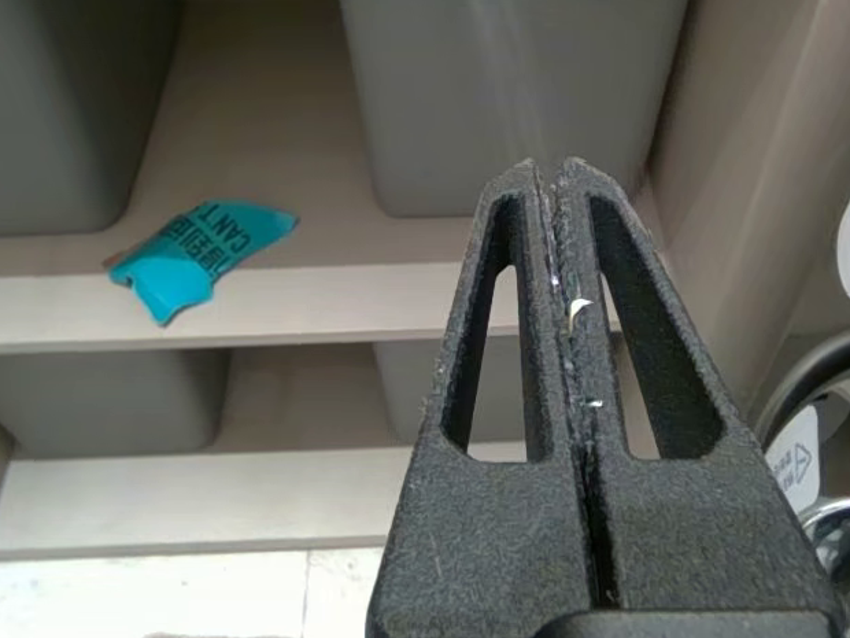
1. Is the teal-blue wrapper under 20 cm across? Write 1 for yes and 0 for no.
1
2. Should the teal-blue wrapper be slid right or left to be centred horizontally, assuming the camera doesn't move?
right
